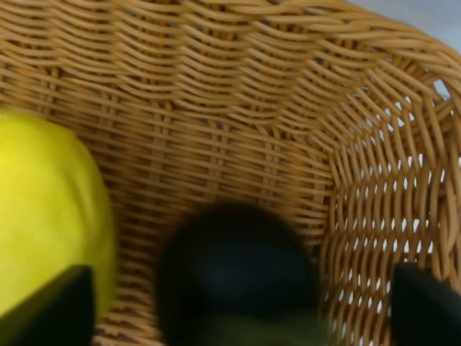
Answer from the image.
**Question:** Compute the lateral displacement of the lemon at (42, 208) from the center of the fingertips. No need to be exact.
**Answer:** left 6 cm

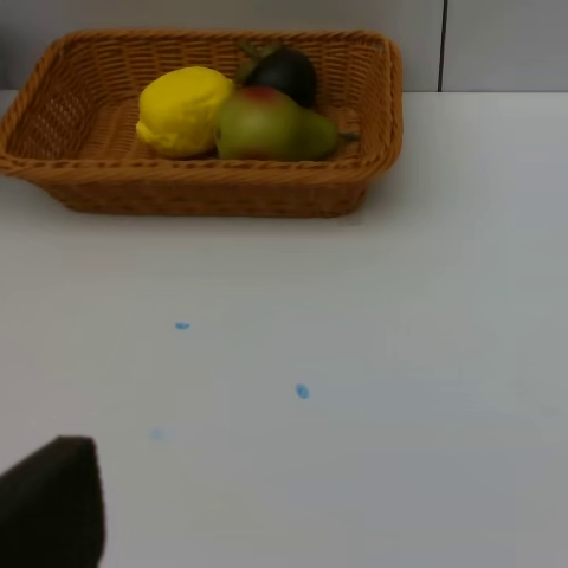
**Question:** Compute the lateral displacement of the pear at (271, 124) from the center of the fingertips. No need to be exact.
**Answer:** left 7 cm

